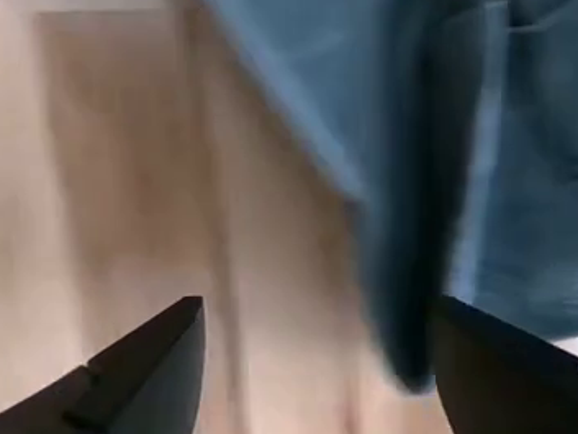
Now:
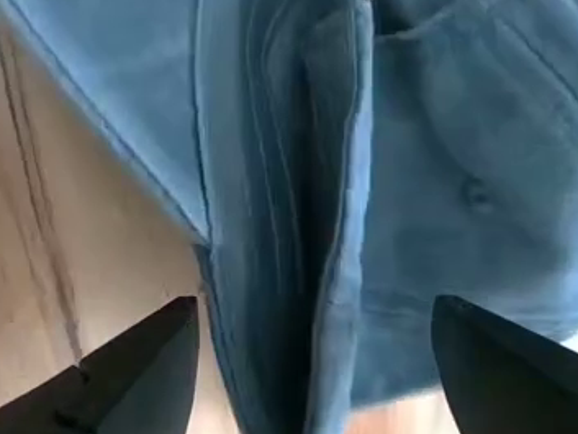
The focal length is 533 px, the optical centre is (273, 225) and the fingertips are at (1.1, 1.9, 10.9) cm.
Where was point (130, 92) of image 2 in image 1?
[304, 76]
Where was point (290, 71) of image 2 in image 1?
[417, 60]
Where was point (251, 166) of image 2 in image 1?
[389, 139]
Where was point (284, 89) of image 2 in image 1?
[411, 75]
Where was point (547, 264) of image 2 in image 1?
out of view
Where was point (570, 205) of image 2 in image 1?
out of view
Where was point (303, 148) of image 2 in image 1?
[426, 125]
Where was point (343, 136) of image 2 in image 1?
[468, 118]
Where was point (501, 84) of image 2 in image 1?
out of view
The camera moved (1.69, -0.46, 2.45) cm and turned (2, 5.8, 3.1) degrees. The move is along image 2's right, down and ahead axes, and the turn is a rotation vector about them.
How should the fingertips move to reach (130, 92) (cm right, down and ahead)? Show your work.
Same point in image 1: (304, 76)
Lens distortion: small
With the camera's turn undone = (304, 76) rotated by (-2, -5.8, -3.1) degrees = (242, 96)
Shift in x = 242 - 130 = 112 px
Pixels from centre = 242 - 273 = -31 px
Depth = (focal length * move right - pixels from centre * move ahead) / shift = (533 * 1.69 - (-31) * 2.45) / 112 = (900.77 - (-75.95)) / 112 = 976.72 / 112 = 8.7 cm
Right of the camera = (x - centre x) * depth / focal length = (130 - 273) * 8.7 / 533 = -2.3 cm
Down from the camera = (y - centre y) * depth / focal length = (92 - 225) * 8.7 / 533 = -2.2 cm
From the fingertips = (right, down, depth) - fingertips = (-2.3, -2.2, 8.7) - (1.1, 1.9, 10.9) = (-3.4, -4.1, -2.2) cm
Between the fingers? no
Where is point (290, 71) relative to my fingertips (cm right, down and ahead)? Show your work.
Same point in image 1: (417, 60)
Lens distortion: small
With the camera's turn undone = (417, 60) rotated by (-2, -5.8, -3.1) degrees = (351, 78)
Shift in x = 351 - 290 = 61 px
Pixels from centre = 351 - 273 = 78 px
Depth = (focal length * move right - pixels from centre * move ahead) / shift = (533 * 1.69 - 78 * 2.45) / 61 = (900.77 - 191.1) / 61 = 709.67 / 61 = 11.6 cm
Right of the camera = (x - centre x) * depth / focal length = (290 - 273) * 11.6 / 533 = 0.4 cm
Down from the camera = (y - centre y) * depth / focal length = (71 - 225) * 11.6 / 533 = -3.4 cm
From the fingertips = (right, down, depth) - fingertips = (0.4, -3.4, 11.6) - (1.1, 1.9, 10.9) = (-0.7, -5.3, 0.7) cm
Between the fingers? no
